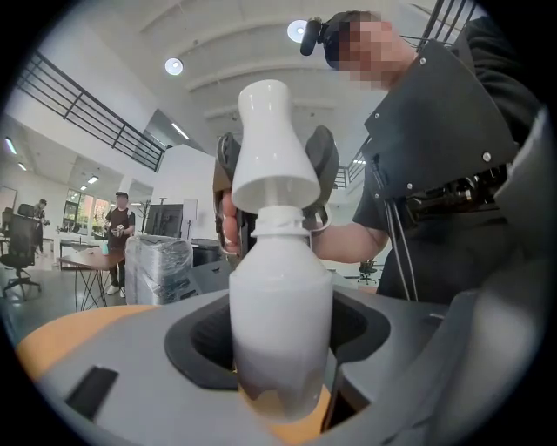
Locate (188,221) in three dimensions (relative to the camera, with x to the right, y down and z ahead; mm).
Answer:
(-2439, 71, 3178)

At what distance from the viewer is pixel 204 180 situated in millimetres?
3725

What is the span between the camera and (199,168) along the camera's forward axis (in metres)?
3.828

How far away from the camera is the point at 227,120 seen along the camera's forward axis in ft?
20.984

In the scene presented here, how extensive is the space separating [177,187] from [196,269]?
13.420 feet

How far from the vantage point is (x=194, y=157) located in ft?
12.954

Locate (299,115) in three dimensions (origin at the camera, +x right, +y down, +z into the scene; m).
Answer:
(1.169, -5.498, 5.828)

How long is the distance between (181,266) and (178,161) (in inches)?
177.56

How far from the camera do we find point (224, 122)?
256.47 inches

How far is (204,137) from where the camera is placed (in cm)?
675.3

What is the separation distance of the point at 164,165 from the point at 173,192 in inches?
62.19

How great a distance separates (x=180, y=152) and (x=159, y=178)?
51.07 inches

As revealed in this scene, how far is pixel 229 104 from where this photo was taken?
531.1cm

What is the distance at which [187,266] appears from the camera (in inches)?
60.78

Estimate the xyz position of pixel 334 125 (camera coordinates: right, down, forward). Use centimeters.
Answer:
(307.7, -510.0, 586.9)

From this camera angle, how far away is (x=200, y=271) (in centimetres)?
115.7
